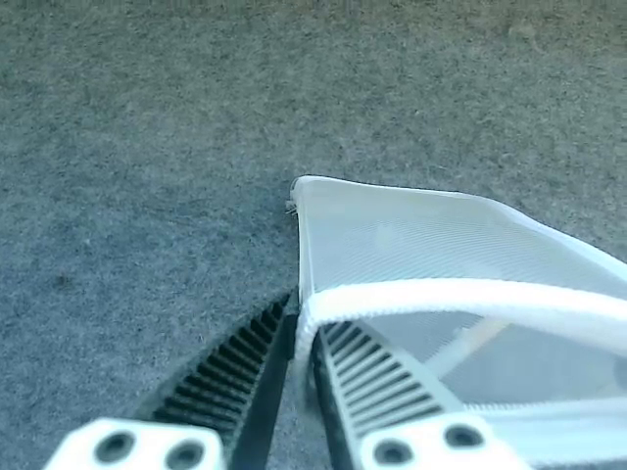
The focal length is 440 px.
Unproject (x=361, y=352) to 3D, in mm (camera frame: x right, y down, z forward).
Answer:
(11, 27, 103)

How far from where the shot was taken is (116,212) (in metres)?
0.308

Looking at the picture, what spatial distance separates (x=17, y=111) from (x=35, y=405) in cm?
22.0

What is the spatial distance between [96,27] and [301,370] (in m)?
0.373

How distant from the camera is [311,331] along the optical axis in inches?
4.48

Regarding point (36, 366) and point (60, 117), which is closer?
point (36, 366)

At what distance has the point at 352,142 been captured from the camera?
33.1 cm

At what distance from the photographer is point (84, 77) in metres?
0.351

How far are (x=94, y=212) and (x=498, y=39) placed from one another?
1.130 ft

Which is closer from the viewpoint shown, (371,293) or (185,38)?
(371,293)

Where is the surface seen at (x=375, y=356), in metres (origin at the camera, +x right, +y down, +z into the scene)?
(0.014, 0.027, 0.101)

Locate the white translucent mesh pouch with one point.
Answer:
(421, 246)

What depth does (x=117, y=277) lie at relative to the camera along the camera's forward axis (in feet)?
0.955

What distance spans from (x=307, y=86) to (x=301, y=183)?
89 millimetres

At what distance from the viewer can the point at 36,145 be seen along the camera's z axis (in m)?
0.328

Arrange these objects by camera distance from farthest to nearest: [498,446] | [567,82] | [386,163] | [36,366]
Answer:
1. [567,82]
2. [386,163]
3. [36,366]
4. [498,446]

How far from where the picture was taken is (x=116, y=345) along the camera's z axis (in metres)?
0.275

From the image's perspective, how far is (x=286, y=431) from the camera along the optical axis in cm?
26.0
